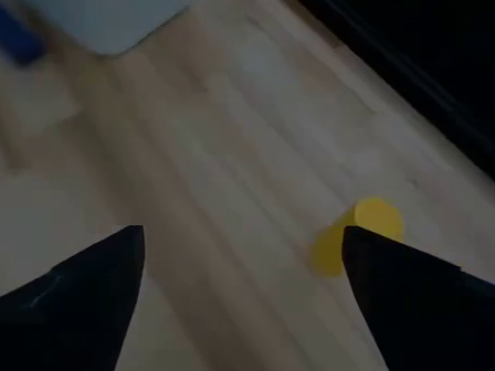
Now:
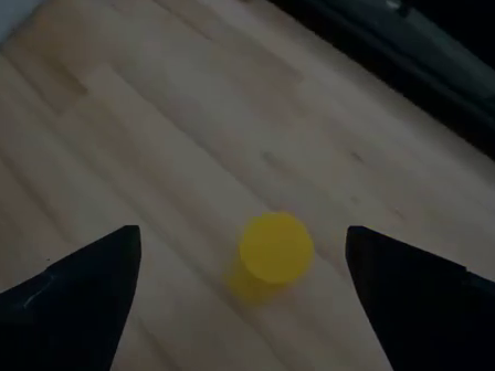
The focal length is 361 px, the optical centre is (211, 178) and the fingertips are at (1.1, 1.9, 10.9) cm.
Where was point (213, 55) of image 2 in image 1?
[307, 84]
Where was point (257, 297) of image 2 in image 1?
[336, 271]
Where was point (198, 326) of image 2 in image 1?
[290, 287]
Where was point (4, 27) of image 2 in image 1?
[149, 28]
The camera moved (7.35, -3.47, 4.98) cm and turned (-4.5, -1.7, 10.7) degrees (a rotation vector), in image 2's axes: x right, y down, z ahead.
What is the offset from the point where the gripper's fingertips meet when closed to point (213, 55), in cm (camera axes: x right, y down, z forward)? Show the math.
Match in image 1: (307, 84)
Lens distortion: small
With the camera's turn undone = (307, 84) rotated by (4.5, 1.7, -10.7) degrees = (299, 34)
Parallax in x = 299 - 213 = 86 px
Pixels from centre = 299 - 211 = 88 px
Depth = (focal length * move right - pixels from centre * move ahead) / parallax = (361 * 7.35 - 88 * 4.98) / 86 = (2653.35 - 438.24) / 86 = 2215.11 / 86 = 25.8 cm
Right of the camera = (x - centre x) * depth / focal length = (213 - 211) * 25.8 / 361 = 0.1 cm
Down from the camera = (y - centre y) * depth / focal length = (55 - 178) * 25.8 / 361 = -8.8 cm
From the fingertips = (right, down, depth) - fingertips = (0.1, -8.8, 25.8) - (1.1, 1.9, 10.9) = (-1.0, -10.7, 14.9) cm
If I closed now, would that point be between the fingertips? no
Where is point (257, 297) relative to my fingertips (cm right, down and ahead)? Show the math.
Match in image 1: (336, 271)
Lens distortion: small
With the camera's turn undone = (336, 271) rotated by (4.5, 1.7, -10.7) degrees = (359, 217)
Parallax in x = 359 - 257 = 102 px
Pixels from centre = 359 - 211 = 148 px
Depth = (focal length * move right - pixels from centre * move ahead) / parallax = (361 * 7.35 - 148 * 4.98) / 102 = (2653.35 - 737.04) / 102 = 1916.31 / 102 = 18.8 cm
Right of the camera = (x - centre x) * depth / focal length = (257 - 211) * 18.8 / 361 = 2.4 cm
Down from the camera = (y - centre y) * depth / focal length = (297 - 178) * 18.8 / 361 = 6.2 cm
From the fingertips = (right, down, depth) - fingertips = (2.4, 6.2, 18.8) - (1.1, 1.9, 10.9) = (1.3, 4.3, 7.9) cm
If I closed now, would that point be between the fingertips? no
